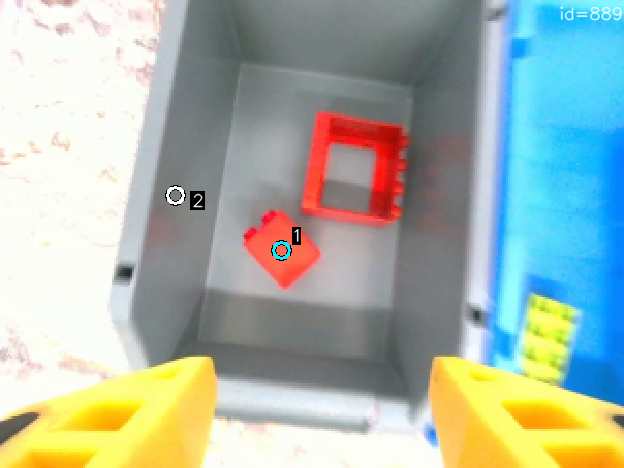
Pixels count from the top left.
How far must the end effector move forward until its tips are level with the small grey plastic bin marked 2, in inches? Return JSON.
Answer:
{"result_in": 4.0}
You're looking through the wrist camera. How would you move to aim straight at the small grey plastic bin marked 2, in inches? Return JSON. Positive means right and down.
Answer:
{"right_in": -2.7, "down_in": -0.4}
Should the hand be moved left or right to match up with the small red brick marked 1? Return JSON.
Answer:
{"result": "left"}
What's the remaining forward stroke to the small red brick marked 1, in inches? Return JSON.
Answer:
{"result_in": 5.5}
